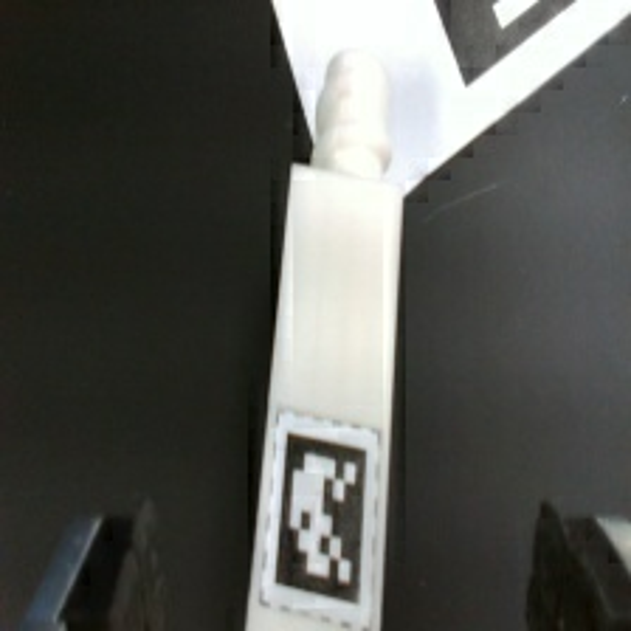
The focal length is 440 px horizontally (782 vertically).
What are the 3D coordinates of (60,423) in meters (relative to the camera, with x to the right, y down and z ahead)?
(-0.084, 0.021, 0.144)

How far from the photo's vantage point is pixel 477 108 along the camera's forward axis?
0.151m

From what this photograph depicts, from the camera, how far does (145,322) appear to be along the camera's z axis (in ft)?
0.483

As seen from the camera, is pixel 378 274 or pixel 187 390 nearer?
pixel 378 274

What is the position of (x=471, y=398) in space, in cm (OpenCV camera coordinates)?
(4.6, 1.5, 13.6)

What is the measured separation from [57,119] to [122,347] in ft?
0.186

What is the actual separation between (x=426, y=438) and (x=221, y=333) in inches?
2.66

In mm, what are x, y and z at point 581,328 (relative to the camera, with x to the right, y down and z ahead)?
(81, 3, 138)

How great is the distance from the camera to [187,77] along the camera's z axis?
0.161 m

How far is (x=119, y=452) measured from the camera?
14.1 centimetres

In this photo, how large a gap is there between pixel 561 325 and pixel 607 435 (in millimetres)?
22

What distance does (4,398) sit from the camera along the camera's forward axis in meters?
0.147

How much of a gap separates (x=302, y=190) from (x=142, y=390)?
0.067 meters

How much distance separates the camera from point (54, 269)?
152mm

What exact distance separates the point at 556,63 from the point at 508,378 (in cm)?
6.5

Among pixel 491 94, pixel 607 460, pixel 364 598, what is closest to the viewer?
pixel 364 598

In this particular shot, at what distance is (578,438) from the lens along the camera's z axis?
13.3 cm

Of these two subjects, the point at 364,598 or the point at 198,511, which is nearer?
the point at 364,598

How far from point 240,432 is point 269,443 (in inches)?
1.32

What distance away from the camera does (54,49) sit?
0.166 meters

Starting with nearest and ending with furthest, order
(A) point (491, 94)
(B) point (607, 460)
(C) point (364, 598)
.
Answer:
(C) point (364, 598) → (B) point (607, 460) → (A) point (491, 94)

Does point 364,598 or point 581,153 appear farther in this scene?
point 581,153

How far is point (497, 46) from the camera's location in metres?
0.154
